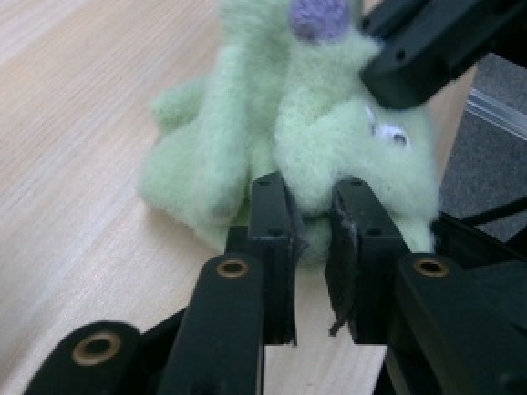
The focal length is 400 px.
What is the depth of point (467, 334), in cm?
5.2
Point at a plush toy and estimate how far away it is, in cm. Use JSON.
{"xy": [279, 113], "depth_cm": 9.8}
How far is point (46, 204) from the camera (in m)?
0.143
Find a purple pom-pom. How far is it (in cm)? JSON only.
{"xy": [320, 11], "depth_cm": 8.6}
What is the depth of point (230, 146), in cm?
9.6
